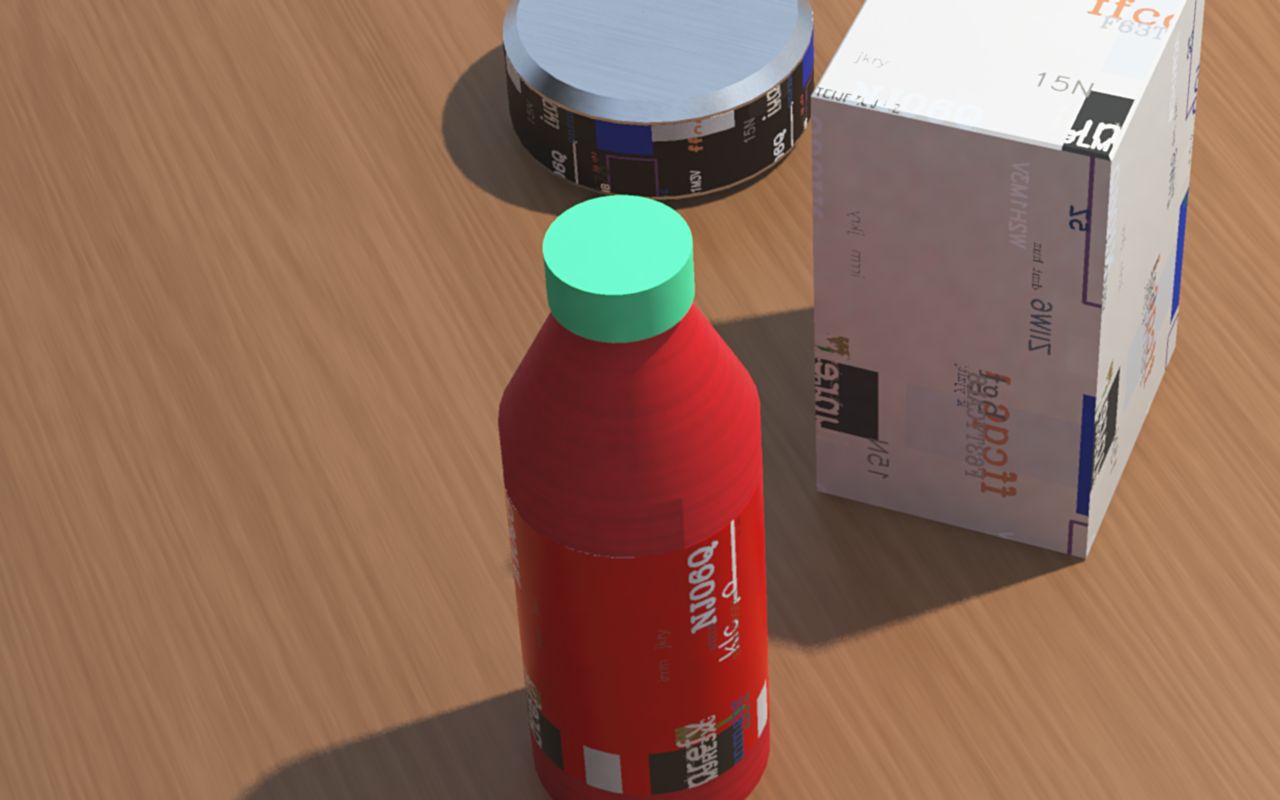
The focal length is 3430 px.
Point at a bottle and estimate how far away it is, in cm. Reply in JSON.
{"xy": [636, 522], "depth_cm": 70.4}
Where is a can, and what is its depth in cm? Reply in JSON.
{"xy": [658, 90], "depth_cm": 91.1}
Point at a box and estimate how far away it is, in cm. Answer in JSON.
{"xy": [998, 254], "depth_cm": 77.3}
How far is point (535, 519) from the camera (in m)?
0.715
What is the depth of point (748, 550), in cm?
73.0
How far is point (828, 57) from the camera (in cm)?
97.4
